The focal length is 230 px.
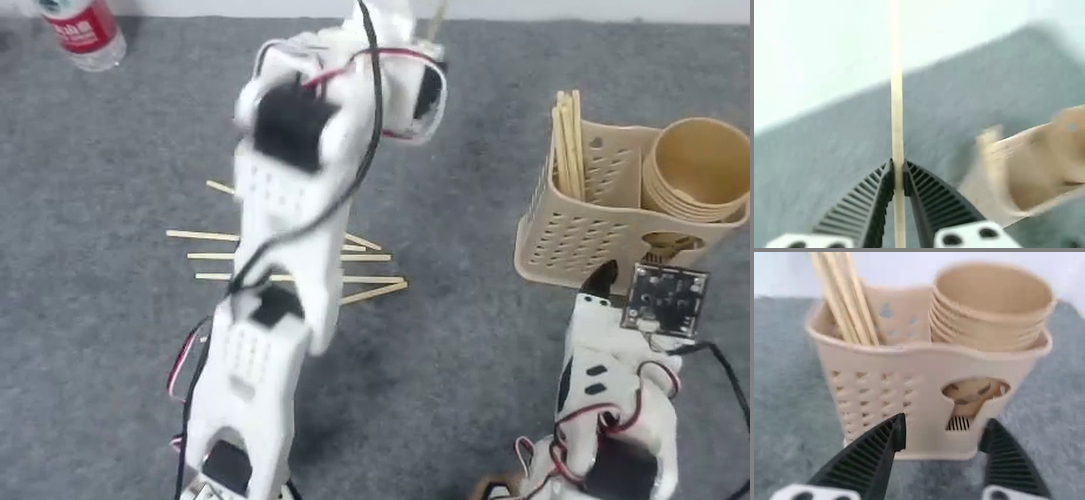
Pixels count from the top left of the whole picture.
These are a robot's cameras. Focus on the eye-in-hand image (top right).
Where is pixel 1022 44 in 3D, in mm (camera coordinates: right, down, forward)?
(215, -169, 481)

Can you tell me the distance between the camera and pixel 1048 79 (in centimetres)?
44.1

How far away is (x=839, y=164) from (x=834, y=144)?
35mm

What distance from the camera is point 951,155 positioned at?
1.190 feet

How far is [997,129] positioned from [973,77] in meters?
0.11

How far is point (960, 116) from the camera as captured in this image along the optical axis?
1.306ft

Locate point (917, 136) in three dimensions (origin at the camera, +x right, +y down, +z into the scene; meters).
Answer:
(-0.001, 0.015, 0.380)

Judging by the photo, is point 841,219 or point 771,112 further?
point 771,112

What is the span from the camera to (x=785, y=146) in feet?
1.23

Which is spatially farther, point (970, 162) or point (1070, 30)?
point (1070, 30)

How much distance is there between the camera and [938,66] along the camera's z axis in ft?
1.49

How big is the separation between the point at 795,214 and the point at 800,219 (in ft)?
0.04

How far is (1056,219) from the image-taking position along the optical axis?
0.32 meters

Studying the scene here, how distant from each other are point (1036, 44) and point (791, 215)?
0.54 m

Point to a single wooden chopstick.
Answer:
[894,77]

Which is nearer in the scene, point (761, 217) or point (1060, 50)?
point (761, 217)

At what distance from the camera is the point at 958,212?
8.9cm

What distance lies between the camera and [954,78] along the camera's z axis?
438 mm
